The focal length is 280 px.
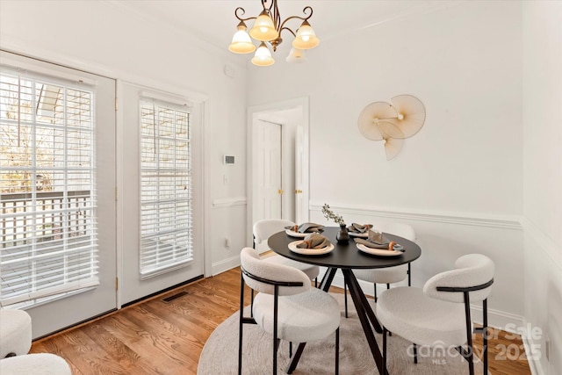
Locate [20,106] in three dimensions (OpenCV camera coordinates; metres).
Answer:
(-1.85, -0.58, 2.03)

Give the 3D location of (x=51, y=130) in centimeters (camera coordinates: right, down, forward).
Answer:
(-175, -44, 217)

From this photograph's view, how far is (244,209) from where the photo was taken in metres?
4.02

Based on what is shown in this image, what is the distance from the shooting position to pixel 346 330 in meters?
2.30

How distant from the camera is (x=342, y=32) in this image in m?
3.12

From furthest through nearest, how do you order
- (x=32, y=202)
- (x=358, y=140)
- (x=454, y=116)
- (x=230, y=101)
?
(x=230, y=101) → (x=358, y=140) → (x=454, y=116) → (x=32, y=202)

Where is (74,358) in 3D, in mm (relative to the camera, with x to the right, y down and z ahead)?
(-1431, 1185, 1969)

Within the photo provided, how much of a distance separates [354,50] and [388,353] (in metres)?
2.85

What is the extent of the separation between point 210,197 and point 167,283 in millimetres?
1063

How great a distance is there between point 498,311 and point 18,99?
13.3 ft

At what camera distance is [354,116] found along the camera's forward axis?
306cm

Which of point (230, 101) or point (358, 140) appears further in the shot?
point (230, 101)

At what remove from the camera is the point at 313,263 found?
1.64 m

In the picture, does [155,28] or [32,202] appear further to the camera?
[155,28]

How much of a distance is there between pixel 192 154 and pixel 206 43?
1.33m

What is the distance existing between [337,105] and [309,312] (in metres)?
2.31

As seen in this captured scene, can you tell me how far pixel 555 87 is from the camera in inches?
57.1

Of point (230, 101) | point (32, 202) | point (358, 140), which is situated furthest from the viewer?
point (230, 101)

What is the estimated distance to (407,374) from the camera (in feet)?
5.90

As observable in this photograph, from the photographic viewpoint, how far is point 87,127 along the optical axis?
2.38 metres

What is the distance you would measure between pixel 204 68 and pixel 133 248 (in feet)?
7.12

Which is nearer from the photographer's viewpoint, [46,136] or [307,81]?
[46,136]

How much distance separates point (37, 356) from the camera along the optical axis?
3.62 feet
